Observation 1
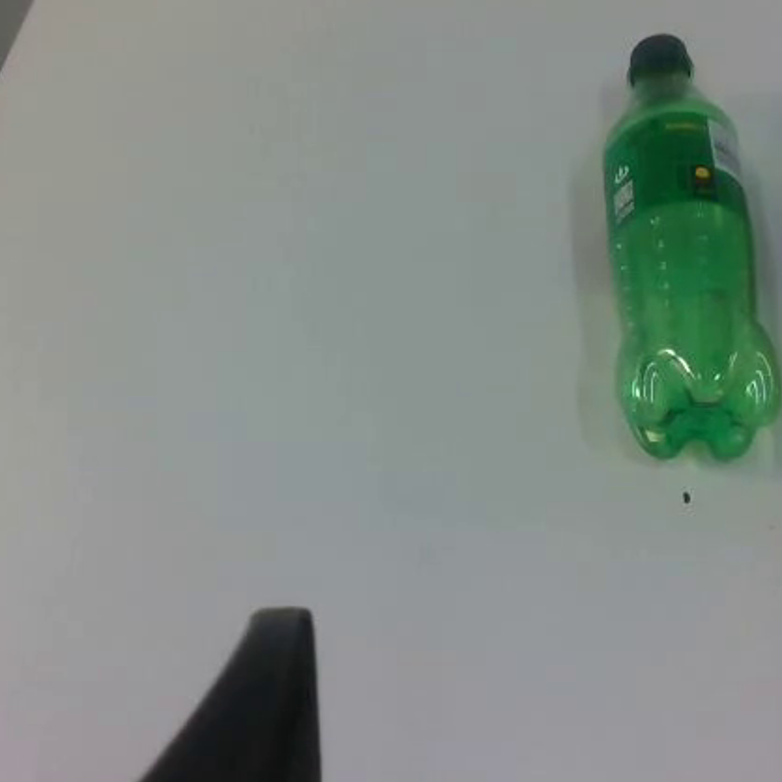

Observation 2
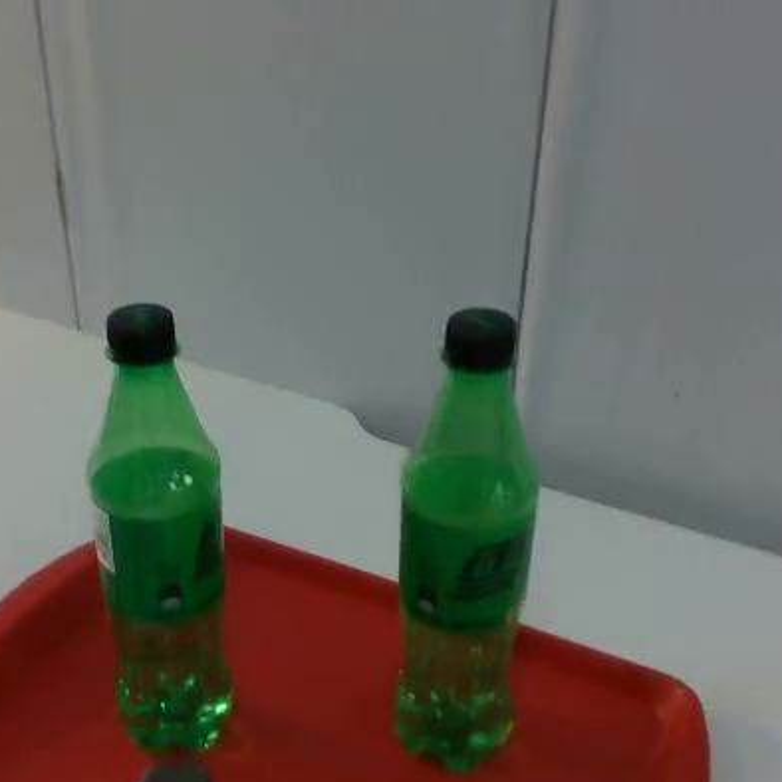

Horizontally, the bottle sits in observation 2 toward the left.
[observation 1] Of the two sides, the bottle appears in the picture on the right.
